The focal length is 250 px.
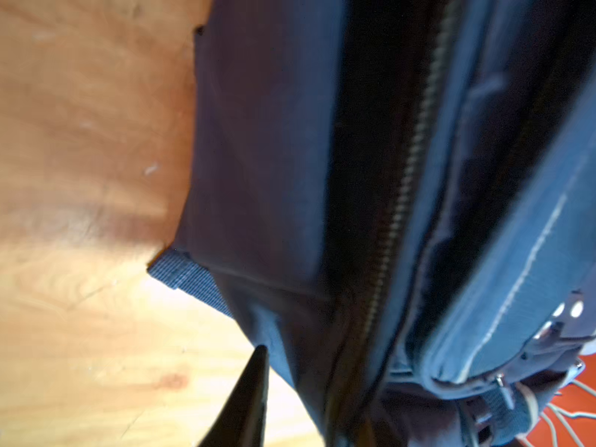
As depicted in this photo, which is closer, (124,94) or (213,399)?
(124,94)

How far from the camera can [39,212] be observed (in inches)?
3.47

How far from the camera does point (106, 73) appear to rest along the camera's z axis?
0.264 feet

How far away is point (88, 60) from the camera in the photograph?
78mm

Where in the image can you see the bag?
[265,155]

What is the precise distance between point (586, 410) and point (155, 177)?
0.923 m

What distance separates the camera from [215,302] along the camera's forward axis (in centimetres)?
12.9

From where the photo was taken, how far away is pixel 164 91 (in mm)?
88

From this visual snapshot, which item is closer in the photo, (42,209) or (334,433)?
(334,433)

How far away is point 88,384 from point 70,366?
0.014 meters

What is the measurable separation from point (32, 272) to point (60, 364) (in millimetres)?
45

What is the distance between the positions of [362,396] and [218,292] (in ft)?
0.260

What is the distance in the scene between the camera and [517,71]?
0.050 m

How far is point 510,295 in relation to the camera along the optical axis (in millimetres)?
73

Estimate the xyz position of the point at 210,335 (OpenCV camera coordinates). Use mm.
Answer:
(-47, 56, 138)

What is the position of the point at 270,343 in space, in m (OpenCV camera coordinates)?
(-0.011, 0.047, 0.107)

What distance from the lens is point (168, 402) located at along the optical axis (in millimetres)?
145
